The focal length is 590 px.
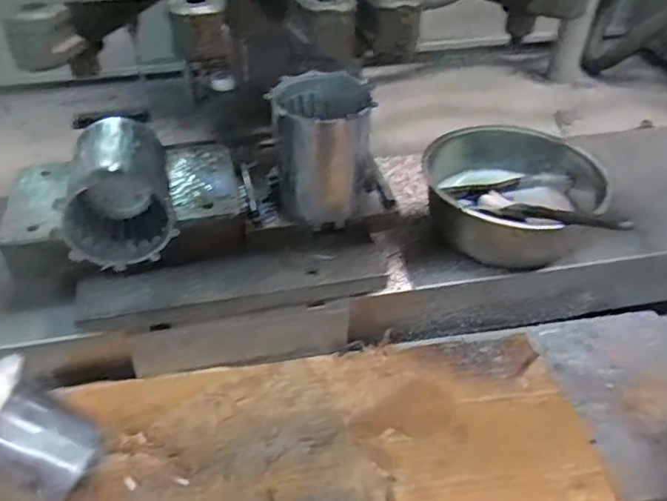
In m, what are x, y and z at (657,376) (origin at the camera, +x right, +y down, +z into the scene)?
(0.310, 0.121, 0.586)

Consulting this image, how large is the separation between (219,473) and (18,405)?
171 millimetres

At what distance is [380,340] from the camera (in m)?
0.626

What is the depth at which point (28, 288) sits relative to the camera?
1.934 ft

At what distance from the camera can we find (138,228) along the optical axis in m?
0.549

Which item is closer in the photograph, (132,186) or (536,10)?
(536,10)

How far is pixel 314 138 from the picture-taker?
0.523 meters

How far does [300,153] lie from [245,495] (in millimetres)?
300

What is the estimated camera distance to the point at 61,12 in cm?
29.4

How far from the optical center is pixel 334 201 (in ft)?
1.873

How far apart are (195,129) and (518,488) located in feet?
2.817

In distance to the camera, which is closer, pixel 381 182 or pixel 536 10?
pixel 536 10

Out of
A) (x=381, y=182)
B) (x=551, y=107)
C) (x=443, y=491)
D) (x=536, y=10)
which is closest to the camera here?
(x=536, y=10)

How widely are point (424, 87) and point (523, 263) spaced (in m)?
0.682

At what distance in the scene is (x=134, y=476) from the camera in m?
0.487

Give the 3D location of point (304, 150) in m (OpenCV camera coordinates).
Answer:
(-0.027, -0.092, 0.542)

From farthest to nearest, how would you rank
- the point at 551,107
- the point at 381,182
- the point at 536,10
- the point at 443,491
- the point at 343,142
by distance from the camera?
the point at 551,107, the point at 381,182, the point at 343,142, the point at 443,491, the point at 536,10

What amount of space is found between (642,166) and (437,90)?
0.417 meters

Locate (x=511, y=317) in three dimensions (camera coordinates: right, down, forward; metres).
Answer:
(0.195, 0.073, 0.660)

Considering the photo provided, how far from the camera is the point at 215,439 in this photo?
0.518 meters

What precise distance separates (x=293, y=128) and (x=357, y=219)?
0.117 meters

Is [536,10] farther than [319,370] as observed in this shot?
No

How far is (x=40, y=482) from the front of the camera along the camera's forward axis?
414mm
